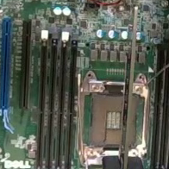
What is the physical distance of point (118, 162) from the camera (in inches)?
5.59

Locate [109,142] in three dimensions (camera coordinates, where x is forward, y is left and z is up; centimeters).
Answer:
(36.8, -2.7, -6.2)

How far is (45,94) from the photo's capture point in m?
0.35

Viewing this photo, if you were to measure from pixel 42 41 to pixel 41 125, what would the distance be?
0.09 metres

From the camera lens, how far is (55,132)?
0.36 meters

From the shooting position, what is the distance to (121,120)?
368 mm

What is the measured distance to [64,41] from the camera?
1.137 feet

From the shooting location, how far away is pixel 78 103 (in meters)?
0.36

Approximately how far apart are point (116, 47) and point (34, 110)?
110 mm

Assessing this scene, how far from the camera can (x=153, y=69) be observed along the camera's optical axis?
369 mm

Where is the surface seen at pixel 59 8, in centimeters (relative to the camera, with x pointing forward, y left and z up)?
(34.3, 2.5, 7.8)

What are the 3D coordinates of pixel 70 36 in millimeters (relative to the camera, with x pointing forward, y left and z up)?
(351, 15, 50)

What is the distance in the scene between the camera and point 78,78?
356 millimetres

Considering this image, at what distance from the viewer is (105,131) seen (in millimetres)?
367

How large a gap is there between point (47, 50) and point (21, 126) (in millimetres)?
84
